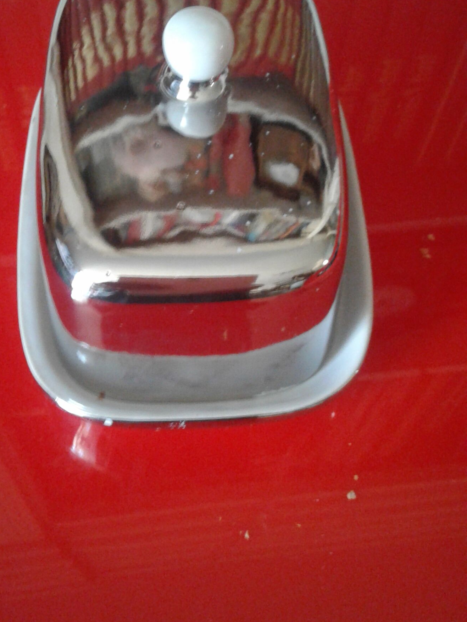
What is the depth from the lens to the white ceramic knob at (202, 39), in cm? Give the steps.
Edges: (197, 5), (197, 82)
Physical size across the view ≈ 2.2 cm
Size in pixels = 82 - 5 = 77 px
Focal length ≈ 760 px
Depth = focal length · physical size / size in pixels = 760 · 2.2 / 77 = 21.7 cm
